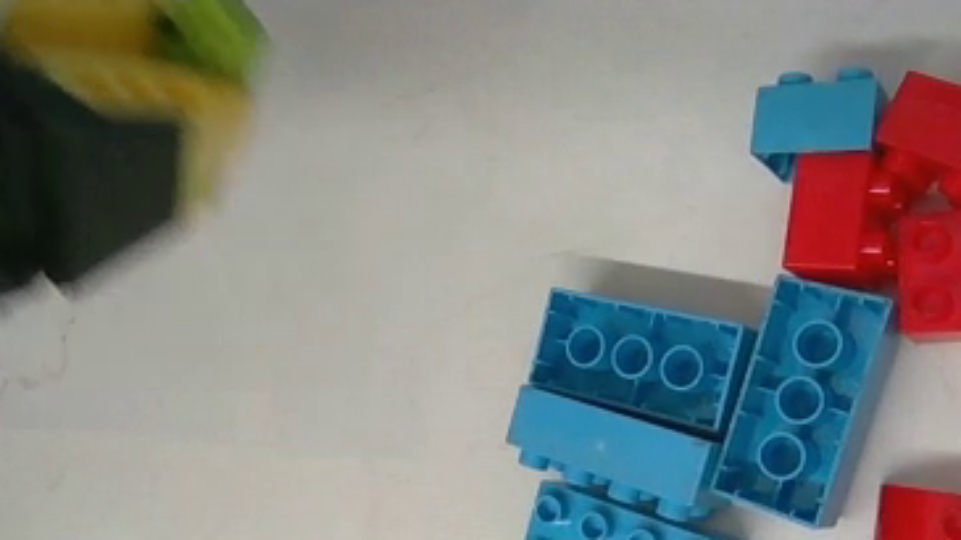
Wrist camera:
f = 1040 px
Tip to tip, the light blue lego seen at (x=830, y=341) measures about 0.063 m.
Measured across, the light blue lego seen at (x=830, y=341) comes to 0.034 m.
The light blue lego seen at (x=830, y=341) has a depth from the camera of 0.282 m.
